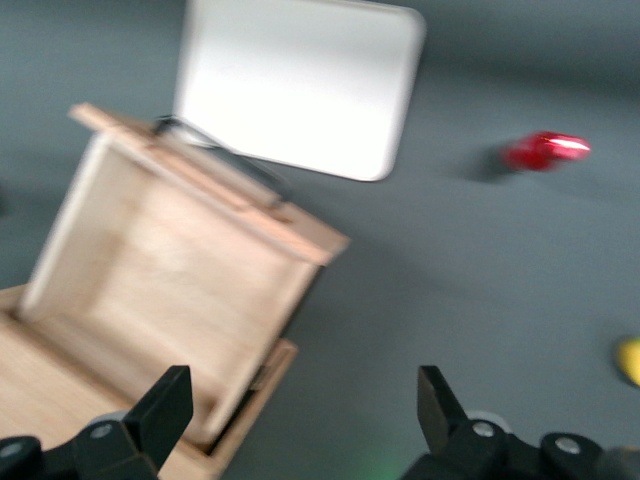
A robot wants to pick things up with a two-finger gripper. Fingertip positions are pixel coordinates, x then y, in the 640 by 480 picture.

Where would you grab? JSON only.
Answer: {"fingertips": [[543, 177], [569, 118]]}

